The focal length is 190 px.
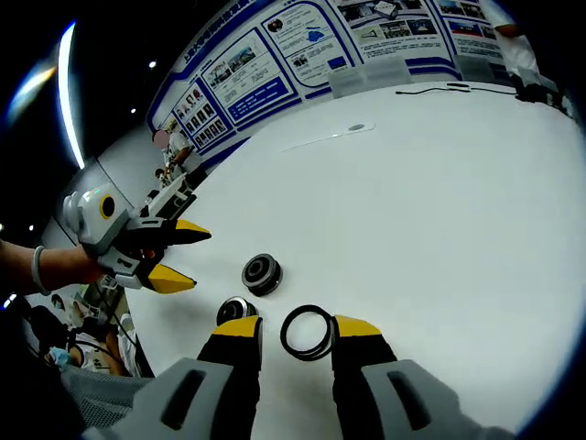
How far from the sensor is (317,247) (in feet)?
0.67

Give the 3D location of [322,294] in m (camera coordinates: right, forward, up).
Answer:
(0.023, 0.162, -0.059)

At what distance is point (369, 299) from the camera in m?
0.14

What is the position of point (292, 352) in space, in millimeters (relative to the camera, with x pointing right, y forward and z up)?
(-3, 131, -100)

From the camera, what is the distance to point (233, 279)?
0.23m

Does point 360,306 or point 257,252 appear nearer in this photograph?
point 360,306

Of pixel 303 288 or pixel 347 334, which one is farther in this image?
pixel 303 288

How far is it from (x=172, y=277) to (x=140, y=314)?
0.29 m

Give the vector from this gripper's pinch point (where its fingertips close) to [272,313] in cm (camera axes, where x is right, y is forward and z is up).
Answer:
(-2.7, 4.6, -2.0)

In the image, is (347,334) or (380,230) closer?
(347,334)

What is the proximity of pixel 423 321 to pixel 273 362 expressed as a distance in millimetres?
122

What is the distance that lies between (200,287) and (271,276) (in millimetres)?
143

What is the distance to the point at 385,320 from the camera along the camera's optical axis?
0.12 metres

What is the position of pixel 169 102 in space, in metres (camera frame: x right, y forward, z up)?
(-2.328, 2.438, 2.295)

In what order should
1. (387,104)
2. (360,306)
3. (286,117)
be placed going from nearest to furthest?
1. (360,306)
2. (387,104)
3. (286,117)

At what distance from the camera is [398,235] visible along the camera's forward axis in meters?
0.17

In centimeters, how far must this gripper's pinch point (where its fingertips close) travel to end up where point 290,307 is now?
4.4

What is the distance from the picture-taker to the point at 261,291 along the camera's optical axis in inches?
7.32

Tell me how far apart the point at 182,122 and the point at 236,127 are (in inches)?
51.21

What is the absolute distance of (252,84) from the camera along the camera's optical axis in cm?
192.6

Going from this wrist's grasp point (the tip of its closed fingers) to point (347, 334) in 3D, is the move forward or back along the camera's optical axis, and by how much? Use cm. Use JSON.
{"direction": "back", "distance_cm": 4.6}

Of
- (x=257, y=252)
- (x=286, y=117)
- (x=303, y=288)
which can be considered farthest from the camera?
(x=286, y=117)

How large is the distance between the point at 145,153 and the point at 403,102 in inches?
193.26

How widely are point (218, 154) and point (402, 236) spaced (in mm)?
3602

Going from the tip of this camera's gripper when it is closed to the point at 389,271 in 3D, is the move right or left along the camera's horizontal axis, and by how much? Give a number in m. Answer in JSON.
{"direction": "right", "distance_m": 0.073}

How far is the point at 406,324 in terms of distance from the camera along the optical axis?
4.30 inches

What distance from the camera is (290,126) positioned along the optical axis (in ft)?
2.43
